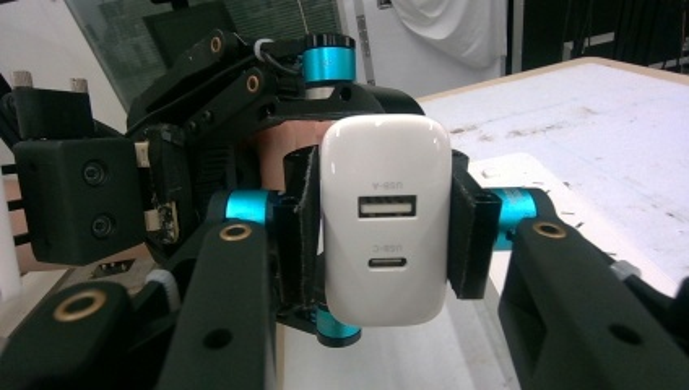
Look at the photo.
Does the white power strip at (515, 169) appear to the left or to the right of the white plug adapter in the frame? Answer: Right.
The white plug adapter stays put; to reach it, must the white power strip move farther from the camera or closer to it? Answer: Closer.
For grasp planning: is the width of the white plug adapter less than 2.2 centimeters? Answer yes or no. Answer: No.
